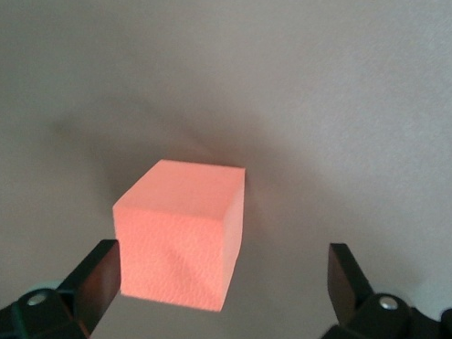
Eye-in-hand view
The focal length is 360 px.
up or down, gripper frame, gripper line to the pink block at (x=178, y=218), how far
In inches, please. 0.5 up
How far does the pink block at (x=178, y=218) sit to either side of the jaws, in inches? 1.0 to the left
